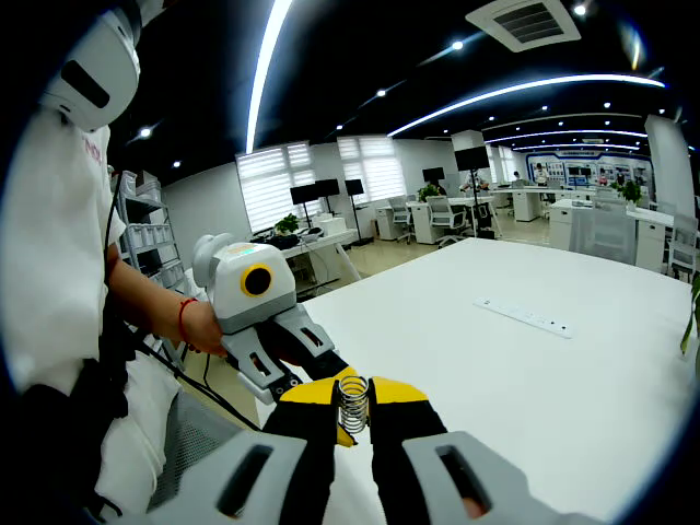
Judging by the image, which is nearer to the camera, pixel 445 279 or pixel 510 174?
pixel 445 279

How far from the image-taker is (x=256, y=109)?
2.191 metres

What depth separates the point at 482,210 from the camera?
3.707m

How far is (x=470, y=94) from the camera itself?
111.89 inches

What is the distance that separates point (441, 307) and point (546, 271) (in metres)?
0.433

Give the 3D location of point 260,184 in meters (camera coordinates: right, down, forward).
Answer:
(-1.906, -1.754, 4.166)

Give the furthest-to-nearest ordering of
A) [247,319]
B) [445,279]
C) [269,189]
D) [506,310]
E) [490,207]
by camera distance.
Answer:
[269,189], [490,207], [445,279], [506,310], [247,319]

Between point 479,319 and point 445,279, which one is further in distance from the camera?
point 445,279

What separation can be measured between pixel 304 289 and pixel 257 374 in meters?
2.975

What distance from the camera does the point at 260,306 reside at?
0.591ft

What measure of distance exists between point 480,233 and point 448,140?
4367 mm

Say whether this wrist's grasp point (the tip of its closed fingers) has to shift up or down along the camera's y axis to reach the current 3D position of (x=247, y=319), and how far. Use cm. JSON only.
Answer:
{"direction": "up", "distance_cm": 2.1}

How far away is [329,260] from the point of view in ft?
10.293

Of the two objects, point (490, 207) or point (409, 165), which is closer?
point (490, 207)

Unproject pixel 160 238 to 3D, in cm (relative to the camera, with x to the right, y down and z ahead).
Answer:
(-252.8, -41.3, 217.9)

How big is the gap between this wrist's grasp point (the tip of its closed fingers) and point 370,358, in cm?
35.7

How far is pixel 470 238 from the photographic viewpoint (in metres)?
1.160

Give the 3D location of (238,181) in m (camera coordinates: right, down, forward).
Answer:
(-2.324, -1.801, 3.954)

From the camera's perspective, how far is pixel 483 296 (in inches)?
22.56

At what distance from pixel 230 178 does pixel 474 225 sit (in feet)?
15.221

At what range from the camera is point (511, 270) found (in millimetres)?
678

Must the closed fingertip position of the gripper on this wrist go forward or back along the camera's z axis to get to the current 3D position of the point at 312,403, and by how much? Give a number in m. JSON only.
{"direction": "back", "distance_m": 0.048}

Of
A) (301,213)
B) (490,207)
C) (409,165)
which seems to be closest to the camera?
(490,207)

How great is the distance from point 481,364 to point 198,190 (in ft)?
16.374

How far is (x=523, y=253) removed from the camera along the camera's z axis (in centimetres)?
79.3

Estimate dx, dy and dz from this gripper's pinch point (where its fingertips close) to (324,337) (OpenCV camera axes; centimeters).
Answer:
(-3.0, -0.6, 6.1)

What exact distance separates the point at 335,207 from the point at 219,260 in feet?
16.323
